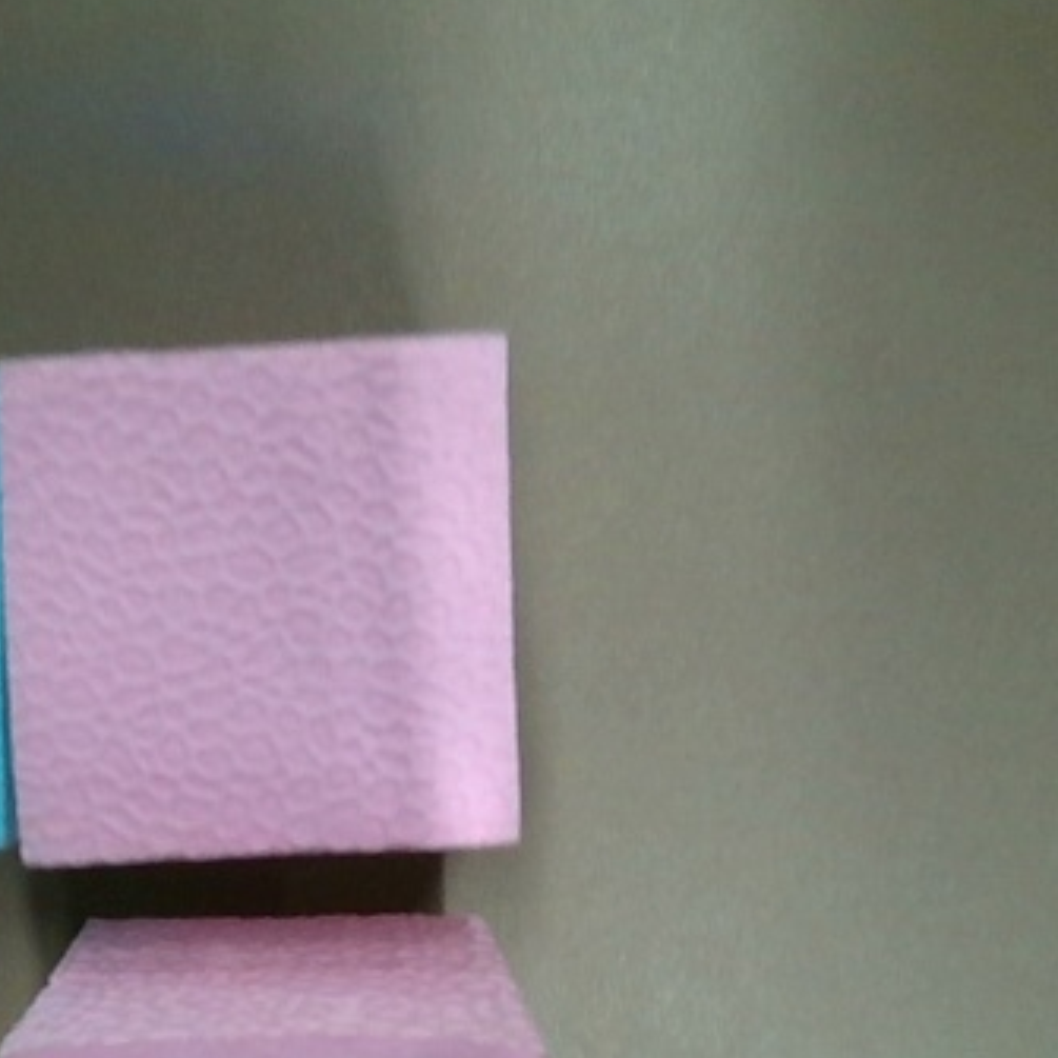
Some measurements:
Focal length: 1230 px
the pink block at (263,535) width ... 0.060 meters
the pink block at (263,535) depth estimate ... 0.143 meters
